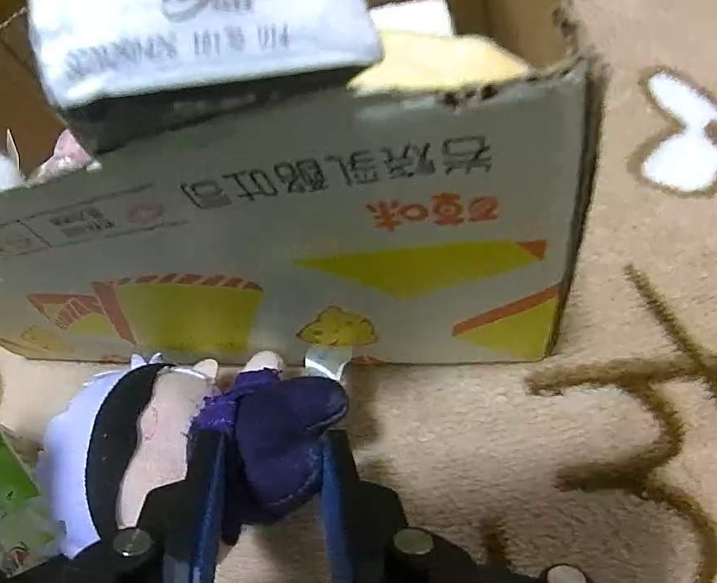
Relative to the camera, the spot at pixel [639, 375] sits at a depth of 14.3 cm.
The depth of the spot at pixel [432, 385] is 16.1 cm.
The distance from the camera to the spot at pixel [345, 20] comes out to 6.4 cm.
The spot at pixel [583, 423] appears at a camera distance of 14.2 cm.
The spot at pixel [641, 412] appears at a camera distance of 13.8 cm.
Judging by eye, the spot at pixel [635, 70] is 20.2 cm from the camera.
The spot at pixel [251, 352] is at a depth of 16.4 cm.
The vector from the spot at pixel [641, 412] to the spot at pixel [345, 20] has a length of 13.7 cm.
